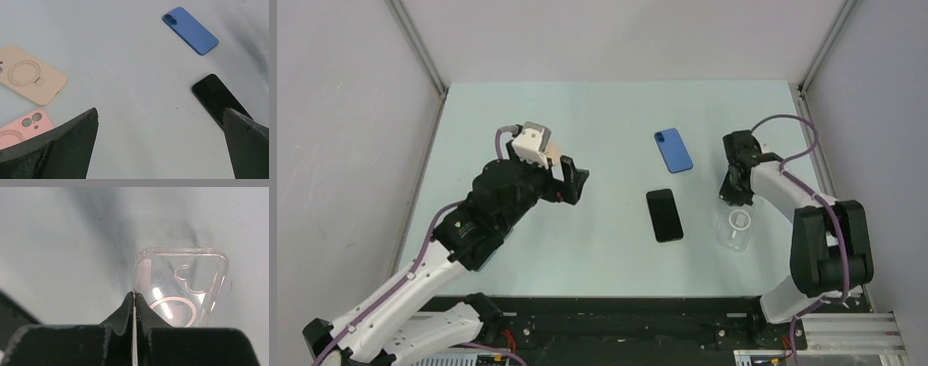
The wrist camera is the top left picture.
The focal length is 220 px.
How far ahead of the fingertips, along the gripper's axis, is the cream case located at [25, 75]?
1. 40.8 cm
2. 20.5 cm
2.
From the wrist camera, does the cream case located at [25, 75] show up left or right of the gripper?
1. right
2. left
2.
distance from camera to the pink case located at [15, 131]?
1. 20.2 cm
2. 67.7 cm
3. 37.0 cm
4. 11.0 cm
3.
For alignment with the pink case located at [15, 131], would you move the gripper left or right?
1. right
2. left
2.
